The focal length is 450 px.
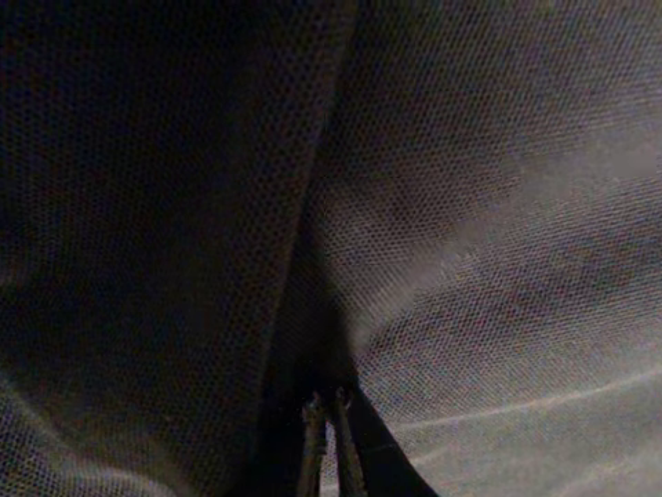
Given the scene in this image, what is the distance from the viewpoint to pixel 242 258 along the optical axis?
79 mm

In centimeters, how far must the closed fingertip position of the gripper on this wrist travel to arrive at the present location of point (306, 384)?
0.6

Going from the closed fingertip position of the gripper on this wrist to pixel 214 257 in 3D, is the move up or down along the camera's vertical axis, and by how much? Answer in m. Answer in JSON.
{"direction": "up", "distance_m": 0.032}

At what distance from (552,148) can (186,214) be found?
7.0 cm

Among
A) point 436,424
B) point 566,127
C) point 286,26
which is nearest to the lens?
point 286,26

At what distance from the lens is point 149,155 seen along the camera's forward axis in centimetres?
7.4

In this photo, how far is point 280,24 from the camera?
64 millimetres

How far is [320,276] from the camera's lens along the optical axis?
0.289 feet

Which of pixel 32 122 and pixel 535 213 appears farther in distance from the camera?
pixel 535 213

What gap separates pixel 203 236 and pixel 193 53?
30 mm

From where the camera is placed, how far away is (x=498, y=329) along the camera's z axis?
0.104 m

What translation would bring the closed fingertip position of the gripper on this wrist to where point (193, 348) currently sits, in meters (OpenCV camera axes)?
(-0.025, -0.015, -0.009)

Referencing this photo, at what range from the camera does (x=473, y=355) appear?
10.6 cm

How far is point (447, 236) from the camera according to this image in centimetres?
9.0

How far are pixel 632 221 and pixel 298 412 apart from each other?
0.085m

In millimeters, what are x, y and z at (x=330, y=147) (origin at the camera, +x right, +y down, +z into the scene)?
(0, -18, 78)

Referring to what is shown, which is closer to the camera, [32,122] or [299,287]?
[32,122]

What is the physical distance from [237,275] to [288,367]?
0.088 ft

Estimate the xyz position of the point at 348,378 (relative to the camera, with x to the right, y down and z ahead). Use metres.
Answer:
(0.004, 0.029, 0.101)

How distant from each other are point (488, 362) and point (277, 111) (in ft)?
0.253

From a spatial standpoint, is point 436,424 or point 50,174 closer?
point 50,174

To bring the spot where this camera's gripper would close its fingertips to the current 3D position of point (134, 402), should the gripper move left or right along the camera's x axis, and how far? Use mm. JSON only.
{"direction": "left", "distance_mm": 39}

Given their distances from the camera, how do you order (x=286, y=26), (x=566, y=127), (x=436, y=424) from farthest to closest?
(x=436, y=424)
(x=566, y=127)
(x=286, y=26)

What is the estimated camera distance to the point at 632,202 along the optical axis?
98mm

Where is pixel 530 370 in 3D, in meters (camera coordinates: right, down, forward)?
(0.050, 0.031, 0.112)

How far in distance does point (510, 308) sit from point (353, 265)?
1.60 inches

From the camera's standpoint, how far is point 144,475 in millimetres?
97
